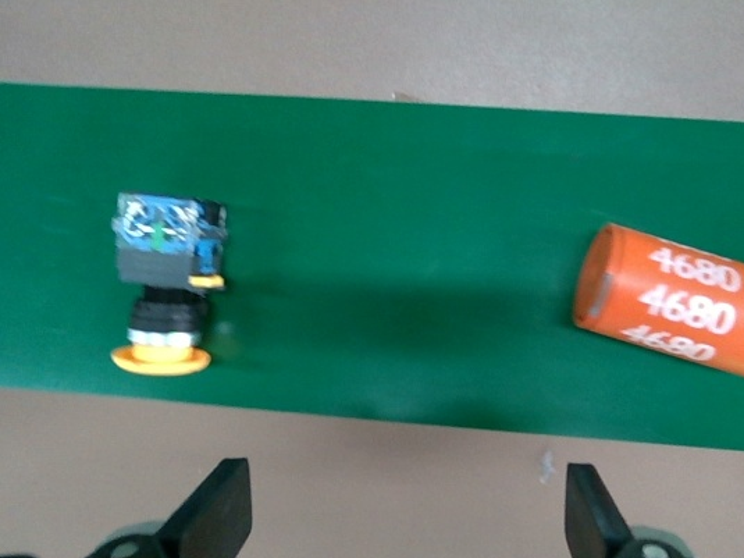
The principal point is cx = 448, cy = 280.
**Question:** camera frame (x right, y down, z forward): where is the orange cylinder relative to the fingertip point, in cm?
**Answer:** [10.5, -5.1, 4.9]

